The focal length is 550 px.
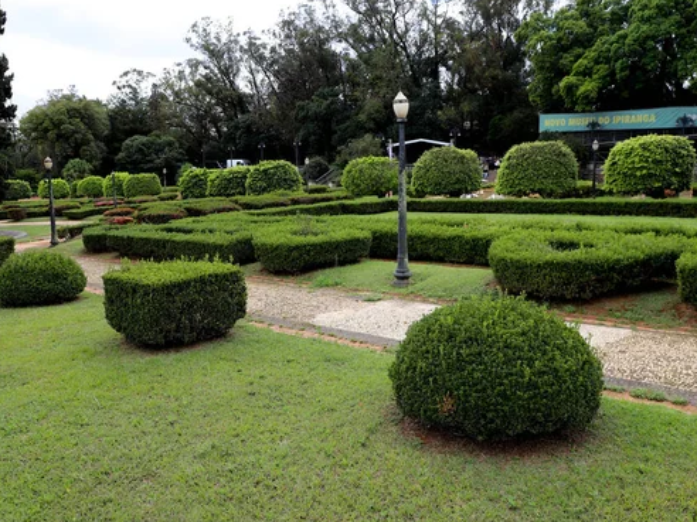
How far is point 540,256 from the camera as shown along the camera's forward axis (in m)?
7.51

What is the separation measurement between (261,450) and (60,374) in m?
2.63

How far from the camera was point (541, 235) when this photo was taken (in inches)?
355

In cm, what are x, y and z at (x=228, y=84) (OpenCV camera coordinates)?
(-1183, -1755, 5458)

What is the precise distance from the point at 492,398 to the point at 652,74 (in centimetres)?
3697

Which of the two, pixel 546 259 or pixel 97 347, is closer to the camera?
pixel 97 347

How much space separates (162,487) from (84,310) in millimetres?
5620

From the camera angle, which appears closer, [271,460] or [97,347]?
[271,460]

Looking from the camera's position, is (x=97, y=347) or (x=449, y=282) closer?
(x=97, y=347)

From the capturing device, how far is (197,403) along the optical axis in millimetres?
4306

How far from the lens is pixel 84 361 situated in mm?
5518

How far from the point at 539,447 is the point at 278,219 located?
39.1ft

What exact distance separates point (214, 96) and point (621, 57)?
3670 cm

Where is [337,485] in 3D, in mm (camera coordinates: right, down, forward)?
(-58, 1262, 3105)

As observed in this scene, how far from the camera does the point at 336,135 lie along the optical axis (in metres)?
45.2

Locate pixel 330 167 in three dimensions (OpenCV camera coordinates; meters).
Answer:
(-1.37, -7.35, 43.11)

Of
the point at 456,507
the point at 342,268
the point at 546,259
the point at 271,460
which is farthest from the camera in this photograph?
the point at 342,268

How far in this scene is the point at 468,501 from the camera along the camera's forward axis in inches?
115

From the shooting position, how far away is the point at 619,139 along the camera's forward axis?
3533 centimetres

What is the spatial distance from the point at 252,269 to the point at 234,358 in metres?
6.45

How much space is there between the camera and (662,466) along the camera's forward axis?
3106mm

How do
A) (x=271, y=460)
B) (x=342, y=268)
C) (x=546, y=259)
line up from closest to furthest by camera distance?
(x=271, y=460)
(x=546, y=259)
(x=342, y=268)

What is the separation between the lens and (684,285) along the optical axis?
253 inches
